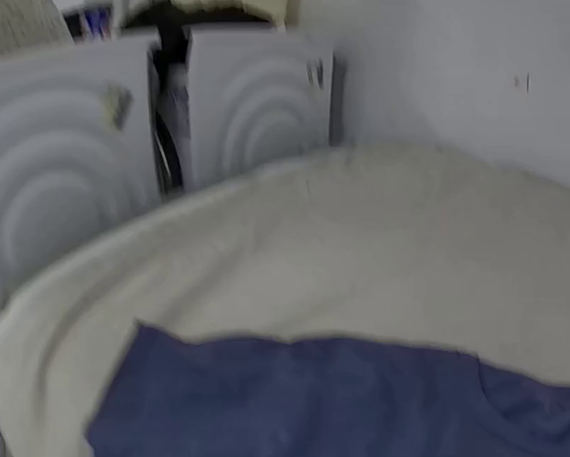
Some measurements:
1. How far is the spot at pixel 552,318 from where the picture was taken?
Close to 15.0 inches.
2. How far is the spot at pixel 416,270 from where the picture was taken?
Close to 19.7 inches.
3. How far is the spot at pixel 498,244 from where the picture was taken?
Close to 21.8 inches.
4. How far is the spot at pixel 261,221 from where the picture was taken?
Close to 25.7 inches.
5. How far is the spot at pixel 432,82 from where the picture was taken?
Close to 46.9 inches.
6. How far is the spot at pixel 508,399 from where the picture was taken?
Close to 11.0 inches.
